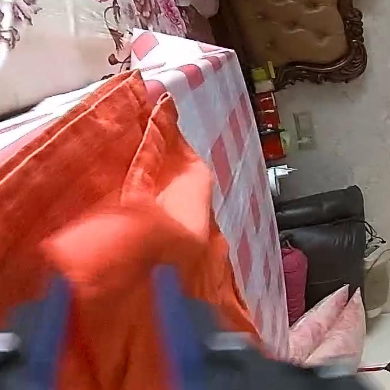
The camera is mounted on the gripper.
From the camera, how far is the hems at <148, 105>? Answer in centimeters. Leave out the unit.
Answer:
21.2
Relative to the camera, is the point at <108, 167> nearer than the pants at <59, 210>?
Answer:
no
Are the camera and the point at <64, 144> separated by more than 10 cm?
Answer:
yes
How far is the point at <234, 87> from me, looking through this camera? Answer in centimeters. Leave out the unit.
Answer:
51.3
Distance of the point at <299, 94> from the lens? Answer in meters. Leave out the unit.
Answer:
1.597
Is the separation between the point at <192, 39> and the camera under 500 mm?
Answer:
no
